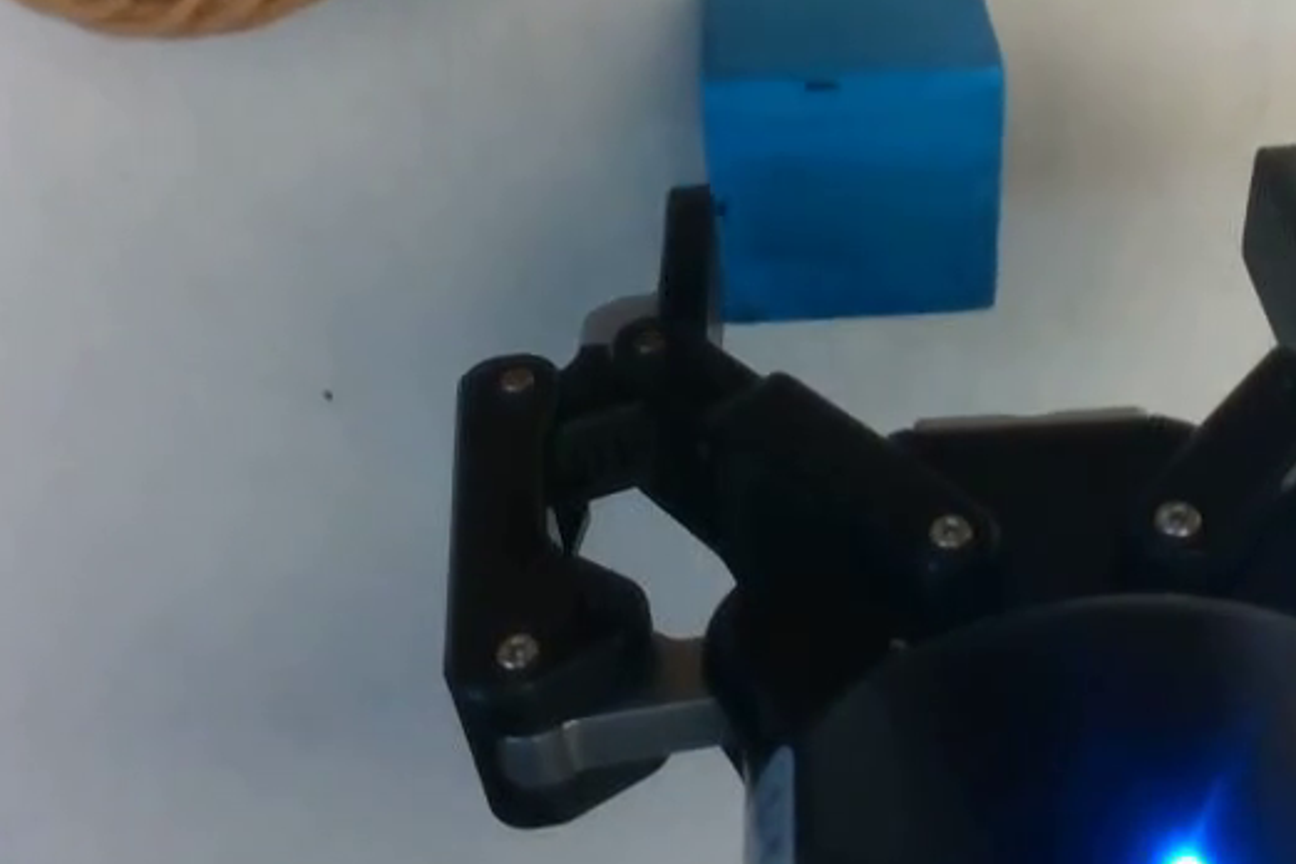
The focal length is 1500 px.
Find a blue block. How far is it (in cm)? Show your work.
Position in the image: (855, 88)
Edges: (707, 143), (1002, 127)
Span in pixels = sqrt((1002 - 707)^2 + (143 - 127)^2) = 295 px
True span ≈ 4.9 cm
Distance = focal length * true span / span in pixels = 1500 * 4.9 / 295 = 24.9 cm
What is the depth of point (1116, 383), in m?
0.347
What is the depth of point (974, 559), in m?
0.131
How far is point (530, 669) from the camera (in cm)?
14.2
